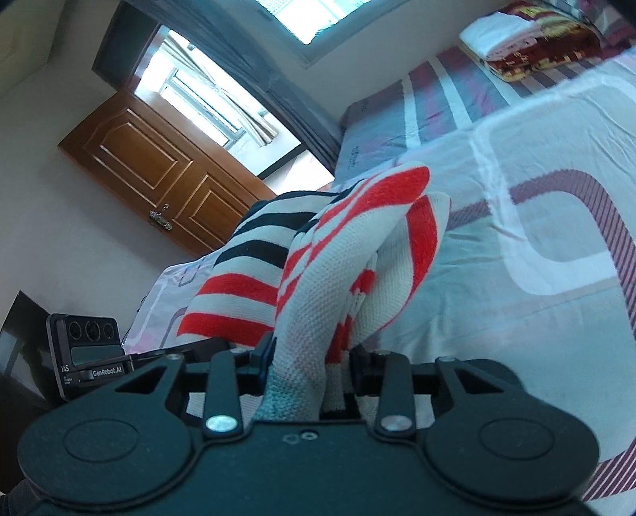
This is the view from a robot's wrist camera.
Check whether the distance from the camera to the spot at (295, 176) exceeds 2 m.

Yes

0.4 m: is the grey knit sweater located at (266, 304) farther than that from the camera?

The camera can't see the grey knit sweater from here.

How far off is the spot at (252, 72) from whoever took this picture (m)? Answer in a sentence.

It's 1.43 m away.

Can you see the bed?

Yes

